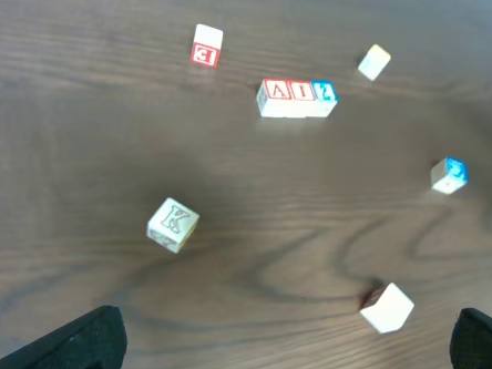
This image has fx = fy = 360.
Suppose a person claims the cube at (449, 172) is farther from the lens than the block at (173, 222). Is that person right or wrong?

Right

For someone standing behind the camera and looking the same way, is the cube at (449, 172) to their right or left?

Right

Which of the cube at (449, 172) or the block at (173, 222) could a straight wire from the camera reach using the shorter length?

The block

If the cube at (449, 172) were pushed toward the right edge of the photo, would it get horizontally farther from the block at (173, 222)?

Yes

